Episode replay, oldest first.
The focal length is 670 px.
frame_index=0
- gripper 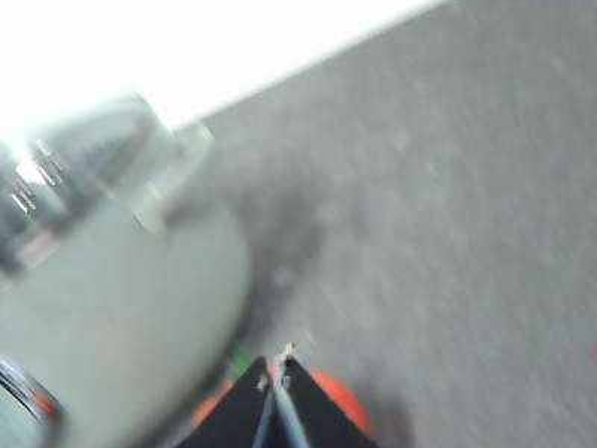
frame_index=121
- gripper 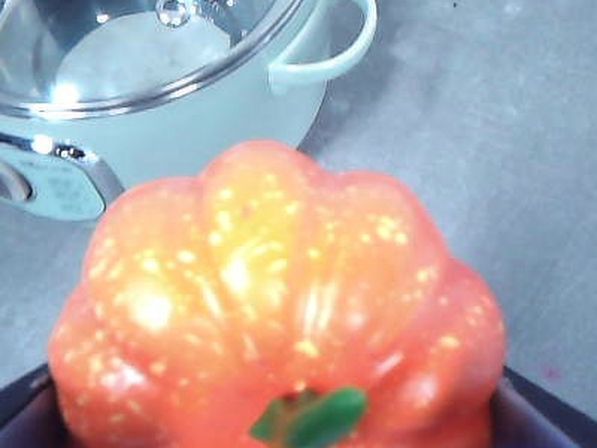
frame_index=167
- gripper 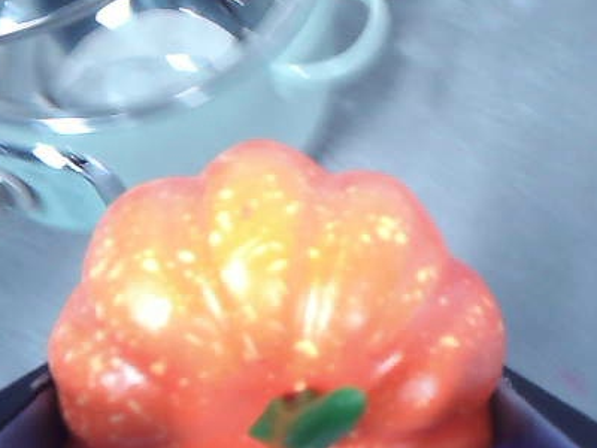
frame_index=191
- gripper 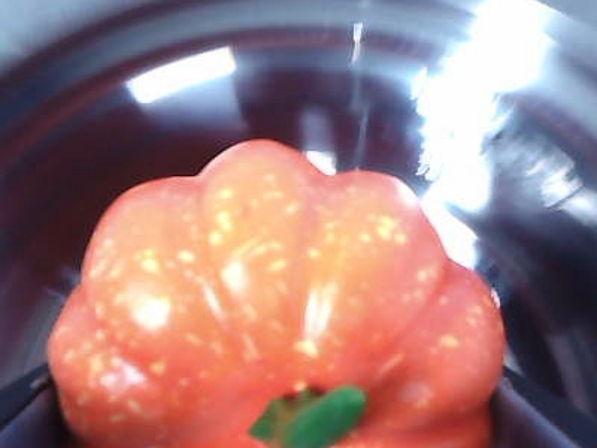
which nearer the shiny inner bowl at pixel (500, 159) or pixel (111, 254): pixel (111, 254)
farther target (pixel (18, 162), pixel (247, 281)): pixel (18, 162)
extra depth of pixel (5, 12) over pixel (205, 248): 28.3 cm
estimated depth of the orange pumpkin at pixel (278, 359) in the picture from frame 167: 9.5 cm
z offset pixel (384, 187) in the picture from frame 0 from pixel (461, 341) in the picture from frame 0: 15.7 cm
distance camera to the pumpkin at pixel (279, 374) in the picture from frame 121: 9.5 cm
